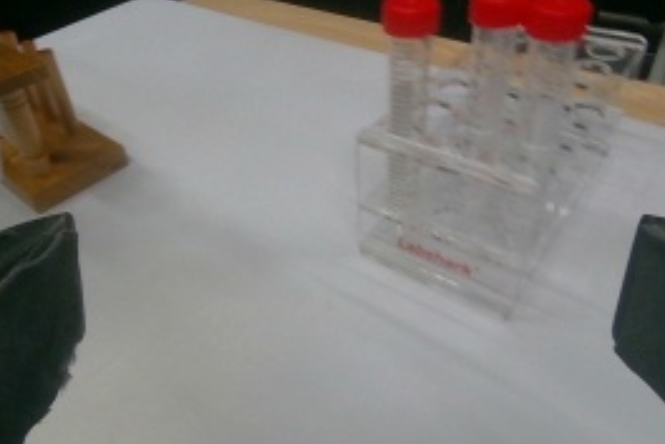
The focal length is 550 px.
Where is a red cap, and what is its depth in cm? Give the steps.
Pixel: (409, 6)
Endpoints: (384, 13), (439, 13)
Apparent span = 439 - 384 = 55 px
Physical span ≈ 2.0 cm
Distance = focal length * physical span / apparent span = 550 * 2.0 / 55 = 20.0 cm
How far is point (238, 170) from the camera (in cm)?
35.3
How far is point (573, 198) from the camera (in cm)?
29.9
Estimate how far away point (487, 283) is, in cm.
23.9
